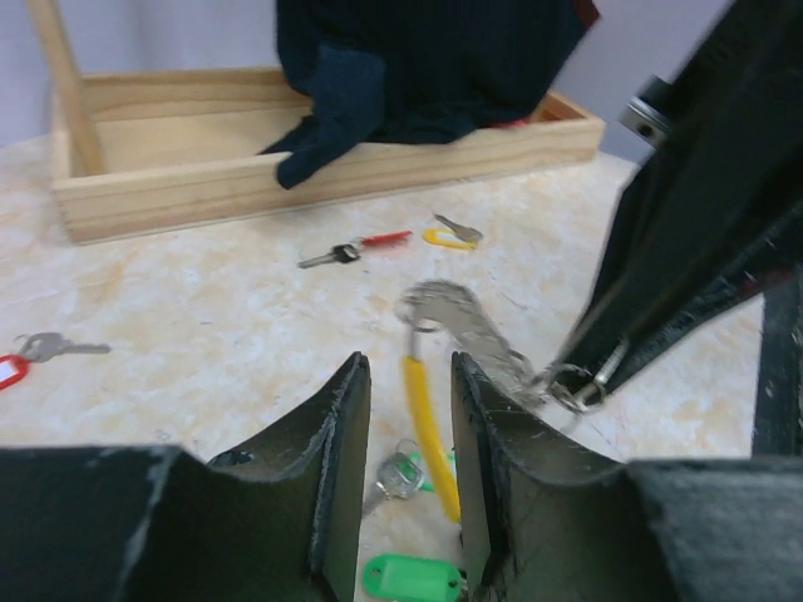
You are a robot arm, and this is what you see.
> If the robot finishes with the green-tagged key at pixel (392, 577) and moves on to the red-tagged key at pixel (15, 366), is its sideways motion in the image to the left or right?
Left.
> Cropping away the upper part of the picture bit by bit, which of the red-tagged key at pixel (15, 366) or the green-tagged key at pixel (392, 577) is the last to remain?
The green-tagged key.
> If motion from the green-tagged key at pixel (392, 577)'s position to the red-tagged key at pixel (15, 366)'s position continued one more equal step, would it end up to the left or right of the red-tagged key at pixel (15, 366)?
Left.
